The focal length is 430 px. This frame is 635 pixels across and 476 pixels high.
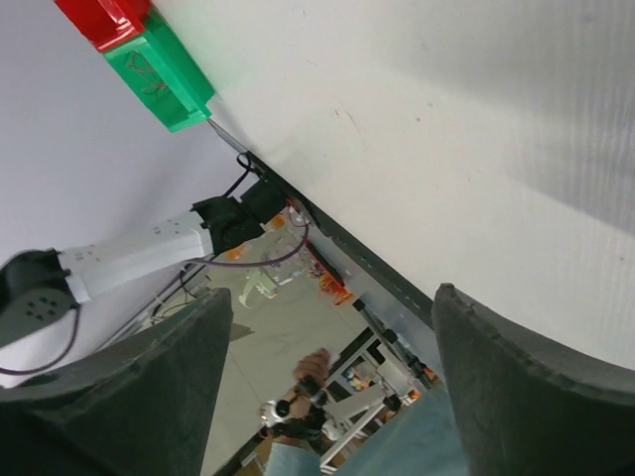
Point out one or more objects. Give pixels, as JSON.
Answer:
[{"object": "red bin", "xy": [102, 15]}]

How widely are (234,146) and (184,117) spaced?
284mm

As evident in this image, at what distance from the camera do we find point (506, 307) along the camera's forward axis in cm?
27.4

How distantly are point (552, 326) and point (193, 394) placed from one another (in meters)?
0.21

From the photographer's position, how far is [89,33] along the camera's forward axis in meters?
0.52

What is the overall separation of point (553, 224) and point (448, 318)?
0.235ft

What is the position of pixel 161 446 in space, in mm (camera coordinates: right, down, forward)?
(-33, 44, 90)

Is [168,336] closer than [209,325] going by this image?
Yes

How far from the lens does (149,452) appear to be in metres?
0.08

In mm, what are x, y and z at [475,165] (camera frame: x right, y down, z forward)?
(68, -32, 181)

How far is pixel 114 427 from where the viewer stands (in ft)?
0.23

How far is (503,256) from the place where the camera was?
22.3 centimetres

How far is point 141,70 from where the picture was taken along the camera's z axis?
0.62 meters

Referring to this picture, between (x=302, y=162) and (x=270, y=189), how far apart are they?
24.7 cm

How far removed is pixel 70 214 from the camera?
88.7 centimetres

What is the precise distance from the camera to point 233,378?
3.30 m

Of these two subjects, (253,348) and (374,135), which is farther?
(253,348)

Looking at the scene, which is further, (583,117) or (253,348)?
(253,348)
